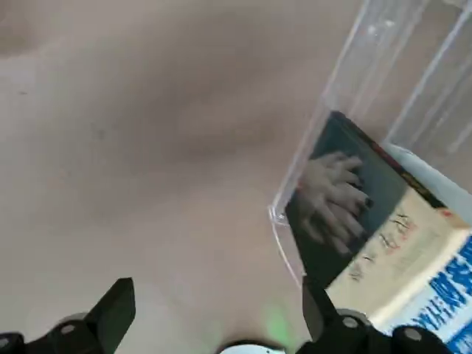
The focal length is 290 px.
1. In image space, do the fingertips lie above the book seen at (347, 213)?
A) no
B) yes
A
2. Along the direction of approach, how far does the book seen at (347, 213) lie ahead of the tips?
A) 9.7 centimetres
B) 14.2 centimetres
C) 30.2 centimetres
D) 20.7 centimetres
B
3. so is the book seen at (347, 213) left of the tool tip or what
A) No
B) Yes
A
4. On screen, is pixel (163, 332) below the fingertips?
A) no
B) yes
B
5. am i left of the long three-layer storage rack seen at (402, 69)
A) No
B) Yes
B
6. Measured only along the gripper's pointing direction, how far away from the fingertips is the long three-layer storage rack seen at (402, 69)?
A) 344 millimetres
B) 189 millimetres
B
